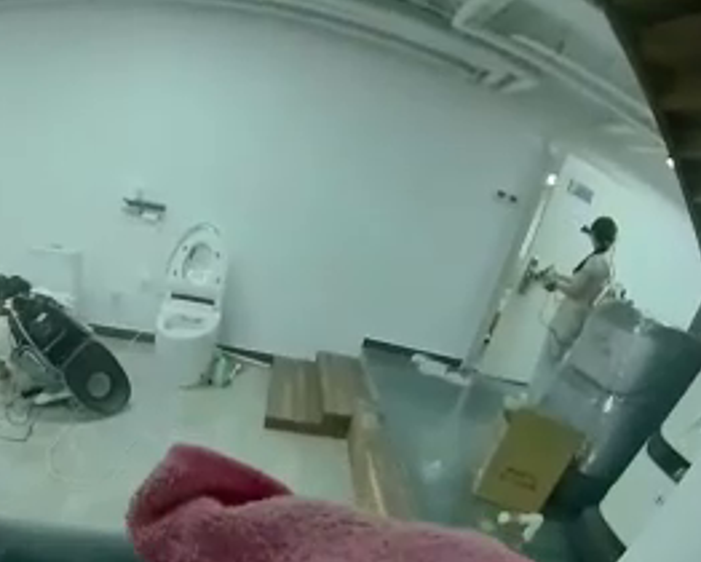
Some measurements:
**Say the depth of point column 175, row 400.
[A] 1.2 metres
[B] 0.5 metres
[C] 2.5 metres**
[C] 2.5 metres

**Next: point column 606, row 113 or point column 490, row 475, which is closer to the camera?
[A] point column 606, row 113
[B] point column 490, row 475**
[B] point column 490, row 475

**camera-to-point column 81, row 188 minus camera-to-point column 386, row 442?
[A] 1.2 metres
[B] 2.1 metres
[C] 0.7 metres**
[C] 0.7 metres

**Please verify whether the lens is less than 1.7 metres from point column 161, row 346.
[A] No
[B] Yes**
[A] No

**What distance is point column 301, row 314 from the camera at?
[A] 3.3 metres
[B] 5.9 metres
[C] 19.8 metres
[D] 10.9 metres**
[A] 3.3 metres

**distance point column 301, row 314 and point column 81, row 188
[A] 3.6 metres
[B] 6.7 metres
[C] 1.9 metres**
[C] 1.9 metres

